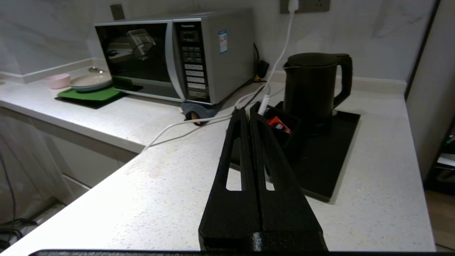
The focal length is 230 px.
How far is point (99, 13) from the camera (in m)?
1.26
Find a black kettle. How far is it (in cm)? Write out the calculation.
Pixel: (310, 68)
Opposite edges: (317, 53), (317, 134)
Apparent size = 134 - 53 = 81 px
Real size ≈ 20.0 cm
Depth = focal length * real size / apparent size = 230 * 20.0 / 81 = 56.8 cm
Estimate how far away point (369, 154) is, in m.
0.52
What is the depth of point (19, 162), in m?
1.32
